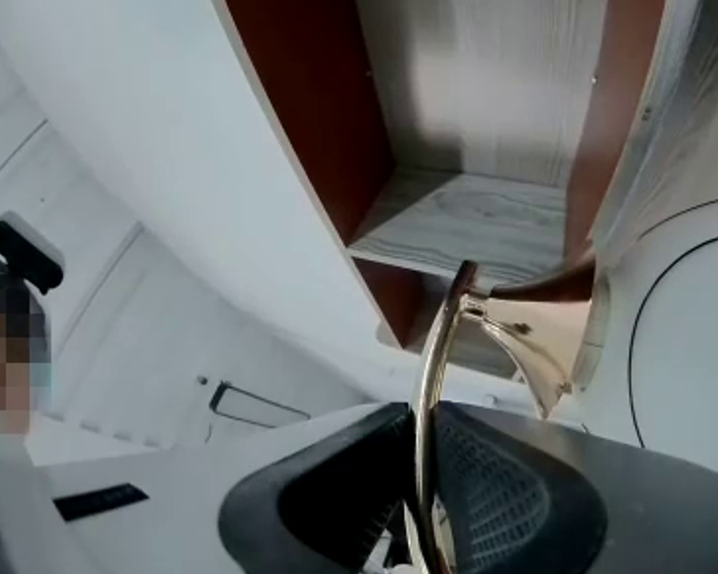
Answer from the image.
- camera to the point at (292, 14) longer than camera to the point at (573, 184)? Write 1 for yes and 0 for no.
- 0
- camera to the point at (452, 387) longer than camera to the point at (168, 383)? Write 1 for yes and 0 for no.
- 0
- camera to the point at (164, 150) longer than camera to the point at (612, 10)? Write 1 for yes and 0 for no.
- 1
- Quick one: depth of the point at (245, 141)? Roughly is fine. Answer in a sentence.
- It's 42 centimeters away.
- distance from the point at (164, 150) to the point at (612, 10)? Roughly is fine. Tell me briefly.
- About 77 centimeters apart.
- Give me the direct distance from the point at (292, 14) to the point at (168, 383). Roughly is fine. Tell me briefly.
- Roughly 201 centimeters.
